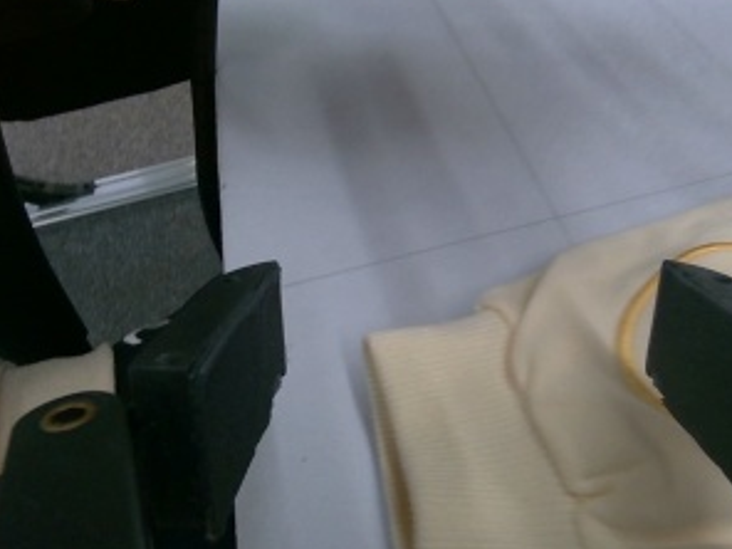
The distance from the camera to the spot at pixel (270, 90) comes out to 0.227 meters.
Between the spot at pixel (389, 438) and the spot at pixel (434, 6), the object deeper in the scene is the spot at pixel (434, 6).
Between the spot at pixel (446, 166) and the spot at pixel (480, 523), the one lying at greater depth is the spot at pixel (446, 166).
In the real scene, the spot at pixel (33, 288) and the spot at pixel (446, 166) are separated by 0.254 meters, point to point.
